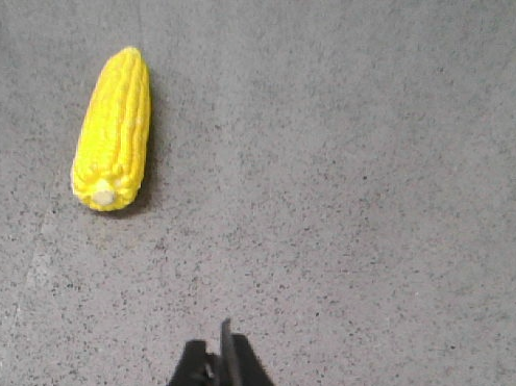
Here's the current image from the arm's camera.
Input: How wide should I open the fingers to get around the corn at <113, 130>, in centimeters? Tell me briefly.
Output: The physical width of the corn at <113, 130> comes out to 4.7 centimeters.
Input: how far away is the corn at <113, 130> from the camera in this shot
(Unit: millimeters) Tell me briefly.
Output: The corn at <113, 130> sits 352 millimeters from the camera.
